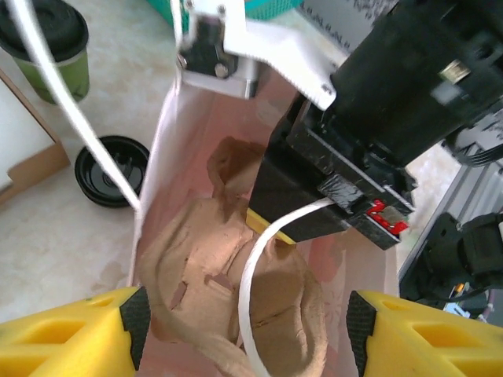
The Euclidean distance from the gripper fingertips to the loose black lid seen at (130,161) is 33.8 cm.
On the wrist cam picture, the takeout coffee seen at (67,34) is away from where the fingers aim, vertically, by 7.9 cm up.
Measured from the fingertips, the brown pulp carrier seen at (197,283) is 10.4 cm away.
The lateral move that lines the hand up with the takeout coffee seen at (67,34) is 19.0 cm left.
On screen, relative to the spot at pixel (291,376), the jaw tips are higher.
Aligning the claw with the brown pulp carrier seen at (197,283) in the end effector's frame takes 3.1 cm left and 6.3 cm down.
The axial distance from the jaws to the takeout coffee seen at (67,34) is 28.7 cm.
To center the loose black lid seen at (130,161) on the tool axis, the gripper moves 15.0 cm left and 6.5 cm down.
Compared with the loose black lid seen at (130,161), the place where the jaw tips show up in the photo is lower.
